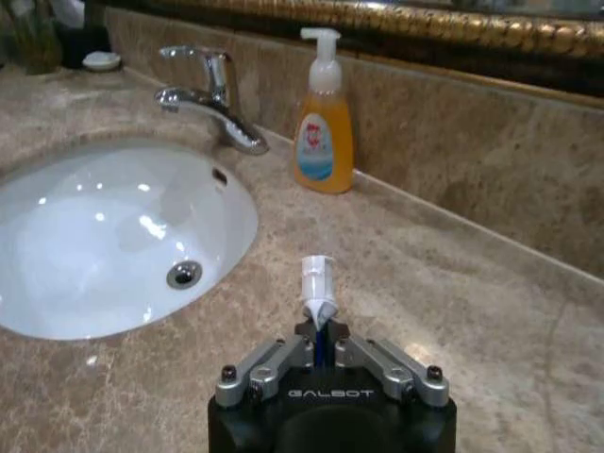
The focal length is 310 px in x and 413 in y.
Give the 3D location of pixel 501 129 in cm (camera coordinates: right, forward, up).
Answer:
(22.6, 34.9, 8.9)

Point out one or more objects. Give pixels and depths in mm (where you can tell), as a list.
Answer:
- soap bottle (324,124): 415 mm
- tiny white tube (317,286)

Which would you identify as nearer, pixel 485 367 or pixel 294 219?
pixel 485 367

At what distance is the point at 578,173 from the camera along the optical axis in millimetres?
314

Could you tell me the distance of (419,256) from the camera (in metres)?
0.35

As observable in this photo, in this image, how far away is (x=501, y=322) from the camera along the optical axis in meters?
0.28

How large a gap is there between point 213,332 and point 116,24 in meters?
1.02

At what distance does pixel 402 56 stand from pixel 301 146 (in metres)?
0.16

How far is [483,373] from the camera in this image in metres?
0.24

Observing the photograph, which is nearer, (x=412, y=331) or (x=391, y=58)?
(x=412, y=331)

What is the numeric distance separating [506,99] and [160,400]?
405mm

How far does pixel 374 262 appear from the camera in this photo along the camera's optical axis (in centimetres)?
33.8

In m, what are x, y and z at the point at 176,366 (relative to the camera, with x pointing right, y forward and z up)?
(-0.101, 0.239, -0.078)

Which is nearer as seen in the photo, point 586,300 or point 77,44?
point 586,300

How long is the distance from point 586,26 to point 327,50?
259 millimetres

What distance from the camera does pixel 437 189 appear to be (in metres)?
0.41

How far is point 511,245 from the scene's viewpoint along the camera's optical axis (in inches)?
14.25

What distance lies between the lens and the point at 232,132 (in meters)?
0.54
